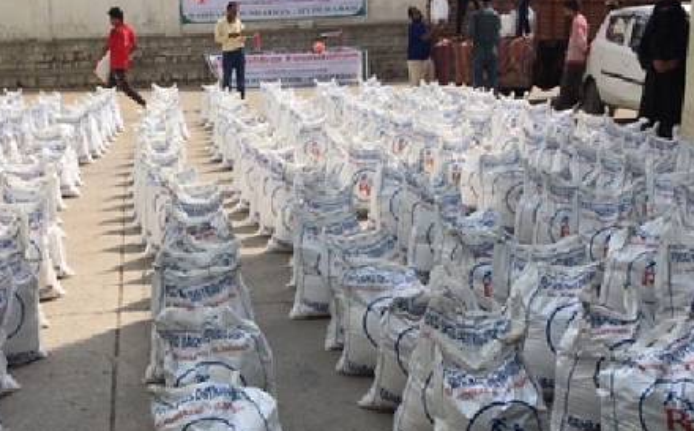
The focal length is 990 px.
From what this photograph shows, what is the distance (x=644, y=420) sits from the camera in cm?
314

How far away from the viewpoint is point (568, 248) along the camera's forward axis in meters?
4.41

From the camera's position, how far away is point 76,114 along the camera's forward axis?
36.9ft

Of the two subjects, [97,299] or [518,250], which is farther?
[97,299]

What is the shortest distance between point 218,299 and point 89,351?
939 millimetres

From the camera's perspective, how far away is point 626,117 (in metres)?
13.1

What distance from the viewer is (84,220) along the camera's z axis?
8.10 meters

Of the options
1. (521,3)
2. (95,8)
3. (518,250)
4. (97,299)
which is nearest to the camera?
(518,250)

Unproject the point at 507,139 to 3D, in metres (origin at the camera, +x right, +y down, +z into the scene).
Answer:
(1.32, -0.62, 8.36)

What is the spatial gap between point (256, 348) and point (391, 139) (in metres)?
5.05

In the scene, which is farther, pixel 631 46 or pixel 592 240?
pixel 631 46

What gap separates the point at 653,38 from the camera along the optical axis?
31.9ft

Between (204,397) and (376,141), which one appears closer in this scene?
(204,397)

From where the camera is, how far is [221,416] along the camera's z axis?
117 inches

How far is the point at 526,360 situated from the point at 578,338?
467 millimetres

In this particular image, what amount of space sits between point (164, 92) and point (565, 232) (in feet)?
27.1

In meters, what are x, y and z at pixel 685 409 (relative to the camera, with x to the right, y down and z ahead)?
(1.04, 0.60, 3.13)

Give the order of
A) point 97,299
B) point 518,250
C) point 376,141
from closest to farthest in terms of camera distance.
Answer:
point 518,250 → point 97,299 → point 376,141

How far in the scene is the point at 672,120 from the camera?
33.5 feet

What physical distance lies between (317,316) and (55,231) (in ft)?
6.39

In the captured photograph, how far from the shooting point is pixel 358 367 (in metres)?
4.35

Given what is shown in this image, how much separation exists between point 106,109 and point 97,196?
12.9 ft

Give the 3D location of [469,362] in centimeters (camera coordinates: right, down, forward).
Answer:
(38, 46, 311)
